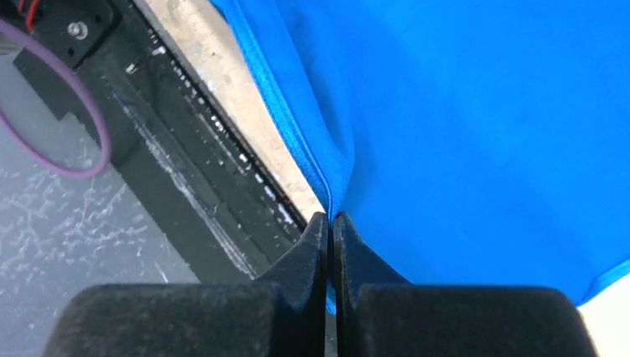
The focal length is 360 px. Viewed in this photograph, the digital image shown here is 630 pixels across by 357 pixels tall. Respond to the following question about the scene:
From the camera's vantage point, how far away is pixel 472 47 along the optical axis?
0.222 meters

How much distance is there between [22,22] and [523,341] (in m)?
0.423

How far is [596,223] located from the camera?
22.8cm

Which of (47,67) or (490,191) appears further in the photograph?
(47,67)

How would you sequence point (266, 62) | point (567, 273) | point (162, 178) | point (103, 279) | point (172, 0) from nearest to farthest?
point (266, 62) → point (567, 273) → point (172, 0) → point (162, 178) → point (103, 279)

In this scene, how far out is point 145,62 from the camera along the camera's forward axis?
0.305m

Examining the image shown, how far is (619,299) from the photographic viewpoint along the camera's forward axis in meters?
0.242

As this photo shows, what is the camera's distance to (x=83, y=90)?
0.268m

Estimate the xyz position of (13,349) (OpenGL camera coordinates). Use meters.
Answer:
(-0.344, -0.195, -0.429)

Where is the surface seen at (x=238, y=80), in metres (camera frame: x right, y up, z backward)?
(-0.060, 0.077, -0.289)

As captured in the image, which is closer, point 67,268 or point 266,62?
point 266,62

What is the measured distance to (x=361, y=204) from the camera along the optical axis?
0.830 feet

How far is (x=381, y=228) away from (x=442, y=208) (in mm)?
45

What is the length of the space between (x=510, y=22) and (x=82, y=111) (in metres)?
0.346

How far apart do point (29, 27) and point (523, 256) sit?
0.434 meters

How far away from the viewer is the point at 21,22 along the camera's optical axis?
12.70 inches

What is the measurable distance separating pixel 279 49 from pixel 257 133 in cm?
15.3

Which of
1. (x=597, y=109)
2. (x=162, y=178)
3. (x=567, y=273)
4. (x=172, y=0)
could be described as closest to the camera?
(x=597, y=109)

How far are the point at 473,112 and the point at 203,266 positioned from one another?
0.256m

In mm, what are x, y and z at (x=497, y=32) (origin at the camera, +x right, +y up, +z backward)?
(114, 90, -218)

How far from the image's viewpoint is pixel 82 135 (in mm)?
336

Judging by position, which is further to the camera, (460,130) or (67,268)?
(67,268)

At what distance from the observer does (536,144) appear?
226 mm
